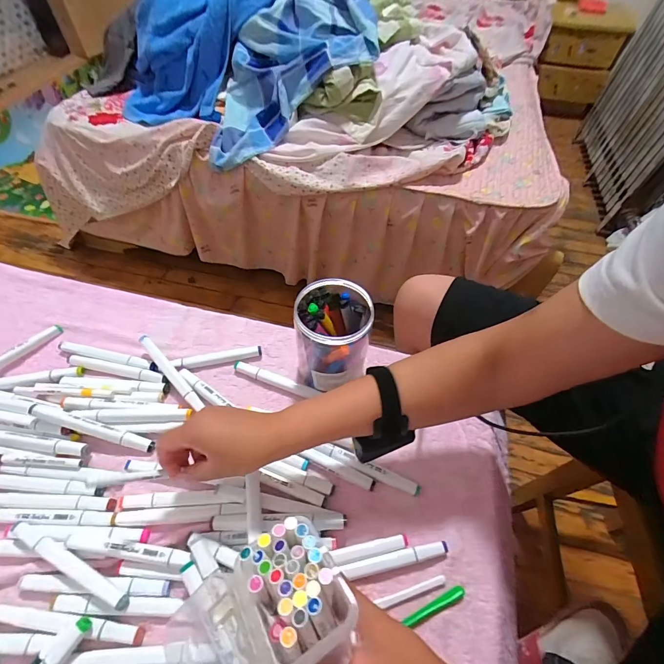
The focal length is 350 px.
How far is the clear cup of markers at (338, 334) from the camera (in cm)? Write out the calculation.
Endpoints: (329, 278), (329, 391)
Real size ≈ 15.4 cm
Size in pixels = 391 - 278 = 113 px
Depth = focal length · real size / size in pixels = 350 · 15.4 / 113 = 47.7 cm
